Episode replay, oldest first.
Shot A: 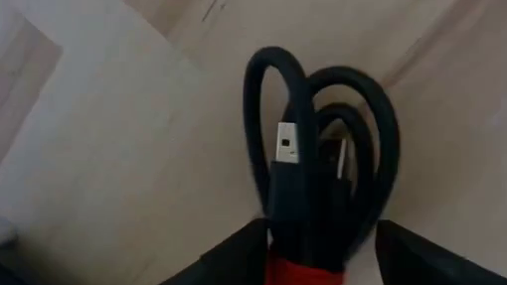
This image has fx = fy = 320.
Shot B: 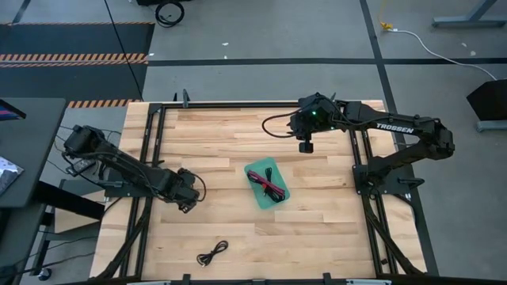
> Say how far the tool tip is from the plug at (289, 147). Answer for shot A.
35 millimetres
